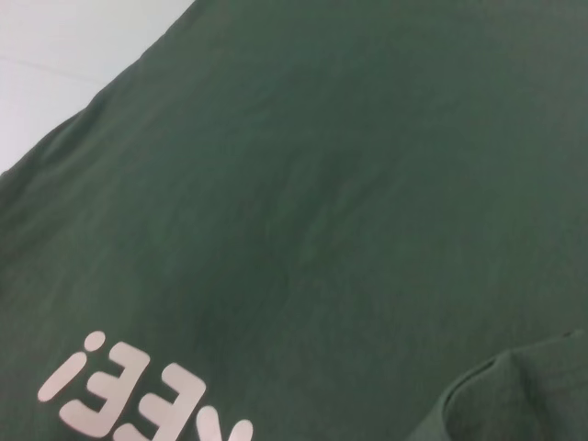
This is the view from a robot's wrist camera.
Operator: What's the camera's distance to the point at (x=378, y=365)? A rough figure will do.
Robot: Approx. 12 inches
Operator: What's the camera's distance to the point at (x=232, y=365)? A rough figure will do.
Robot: Approx. 13 inches
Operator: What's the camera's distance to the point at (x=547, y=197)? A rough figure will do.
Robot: Approx. 14 inches
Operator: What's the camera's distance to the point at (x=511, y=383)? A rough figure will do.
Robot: Approx. 11 inches
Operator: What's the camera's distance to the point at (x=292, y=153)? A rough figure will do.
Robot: Approx. 17 inches
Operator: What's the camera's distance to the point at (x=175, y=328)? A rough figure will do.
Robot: Approx. 14 inches
